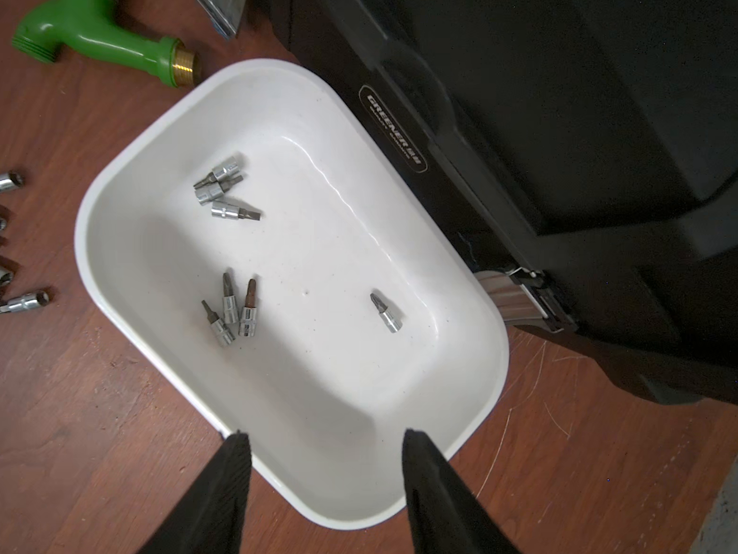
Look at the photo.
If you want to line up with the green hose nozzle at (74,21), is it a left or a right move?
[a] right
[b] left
[b] left
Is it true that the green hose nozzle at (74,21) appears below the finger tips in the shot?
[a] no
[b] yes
[a] no
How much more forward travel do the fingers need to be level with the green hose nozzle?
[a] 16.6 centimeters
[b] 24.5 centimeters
[a] 16.6 centimeters
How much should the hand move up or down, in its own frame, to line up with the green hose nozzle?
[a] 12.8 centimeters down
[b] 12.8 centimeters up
[b] 12.8 centimeters up
